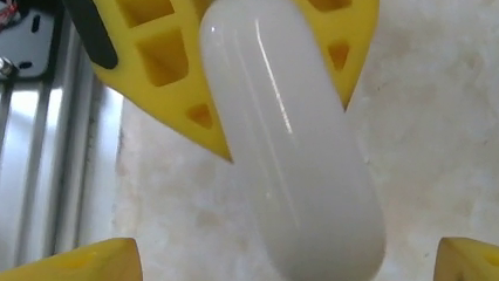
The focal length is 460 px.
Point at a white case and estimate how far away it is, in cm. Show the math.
Position in the image: (293, 153)
Edges: (236, 164), (347, 120)
Apparent size = √((347 − 236)² + (164 − 120)²) = 119 px
Real size ≈ 2.0 cm
Depth = focal length × real size ÷ apparent size = 460 × 2.0 ÷ 119 = 7.7 cm
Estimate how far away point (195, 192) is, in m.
0.315
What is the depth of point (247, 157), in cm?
7.7
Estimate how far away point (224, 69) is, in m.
0.081
